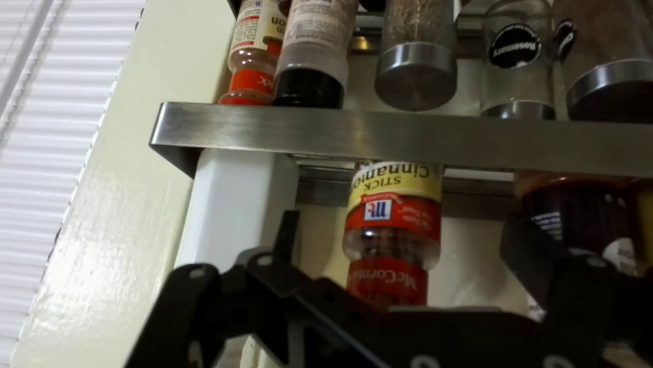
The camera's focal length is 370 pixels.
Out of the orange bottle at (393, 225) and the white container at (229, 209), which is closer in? the orange bottle
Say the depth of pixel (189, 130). 18.7 centimetres
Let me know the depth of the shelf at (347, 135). 17.7 centimetres
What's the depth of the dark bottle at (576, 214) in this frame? 16.7 centimetres
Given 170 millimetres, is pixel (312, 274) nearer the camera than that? no
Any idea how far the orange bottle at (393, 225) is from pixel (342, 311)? 7.7 centimetres
